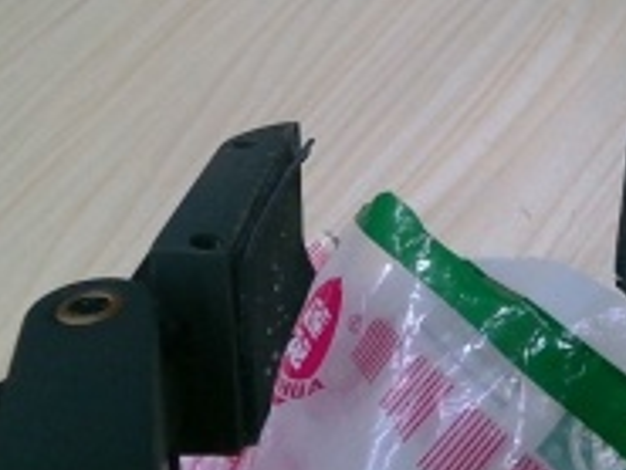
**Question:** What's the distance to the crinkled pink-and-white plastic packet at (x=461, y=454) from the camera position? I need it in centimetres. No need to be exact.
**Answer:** 13

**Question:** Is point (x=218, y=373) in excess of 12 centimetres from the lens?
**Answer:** Nope

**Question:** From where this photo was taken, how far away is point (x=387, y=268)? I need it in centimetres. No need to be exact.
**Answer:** 15

